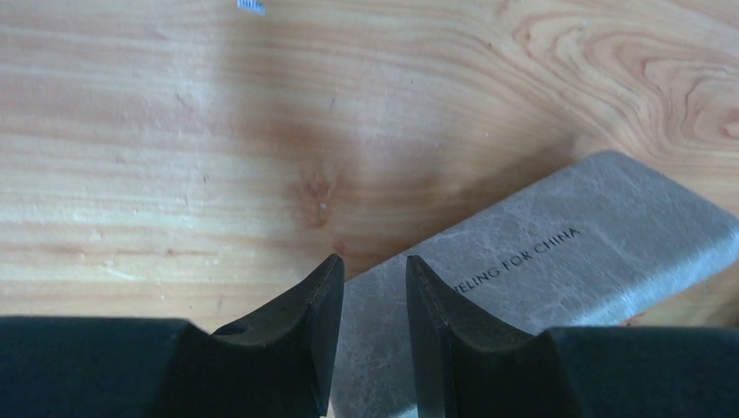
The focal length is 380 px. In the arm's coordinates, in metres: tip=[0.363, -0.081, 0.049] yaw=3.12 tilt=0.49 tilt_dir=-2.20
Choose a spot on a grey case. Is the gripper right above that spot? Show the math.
Grey case: at (604, 239)
Where the gripper would land: (353, 216)
Error right in the picture ~ 0.090 m
Error up in the picture ~ 0.008 m (measured in the arm's xy plane; from this camera angle, the point appears below the landing spot)
Picture right, in the arm's axes = (cos(yaw), sin(yaw)) = (cos(3.12), sin(3.12)) = (-1.000, 0.022)
Picture up, in the arm's axes = (-sin(yaw), cos(yaw)) = (-0.022, -1.000)
Move = error right * picture right + error up * picture up = 0.090 * (-1.000, 0.022) + 0.008 * (-0.022, -1.000) = (-0.090, -0.006) m
Goal = tip + move = (0.363, -0.081) + (-0.090, -0.006) = (0.273, -0.087) m
Distance to move = sqrt((-0.090)**2 + (-0.006)**2) = 0.090 m
Lined up (within 0.02 m)? 0.090 >= 0.02, so no
